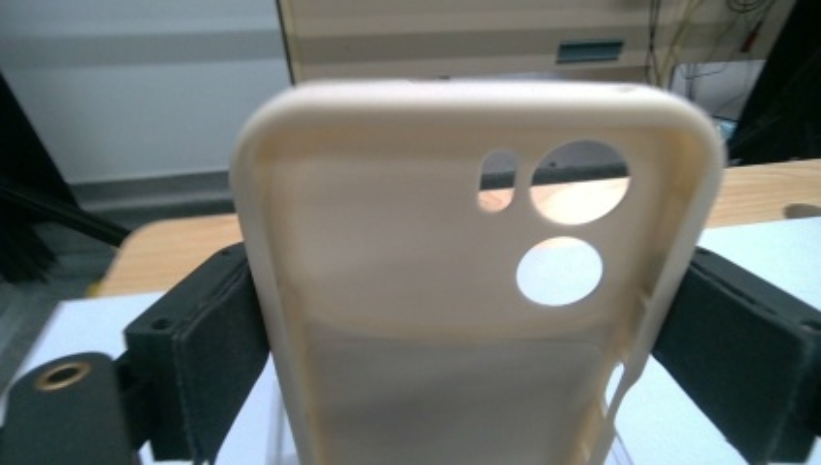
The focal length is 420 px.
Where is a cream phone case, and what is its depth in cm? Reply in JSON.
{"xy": [465, 291], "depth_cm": 8.5}
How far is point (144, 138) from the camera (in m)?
1.22
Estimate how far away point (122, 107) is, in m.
1.15
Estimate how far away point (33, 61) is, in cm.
104.9
